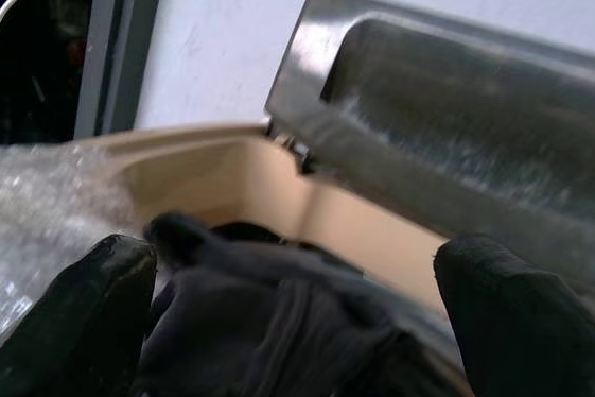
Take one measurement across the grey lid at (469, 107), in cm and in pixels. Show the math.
Real span ≈ 17.4 cm
Opposite edges: (427, 226), (497, 32)
Span in the image = √((497 - 427)² + (226 - 32)²) = 206 px
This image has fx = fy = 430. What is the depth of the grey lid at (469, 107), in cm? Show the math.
Depth = focal length × real span / span in the image = 430 × 17.4 / 206 = 36.3 cm
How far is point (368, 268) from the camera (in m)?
0.45
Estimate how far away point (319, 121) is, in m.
0.45
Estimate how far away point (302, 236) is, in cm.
48.0
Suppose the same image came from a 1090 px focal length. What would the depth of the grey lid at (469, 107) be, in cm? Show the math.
Depth = focal length × real span / span in the image = 1090 × 17.4 / 206 = 92.1 cm
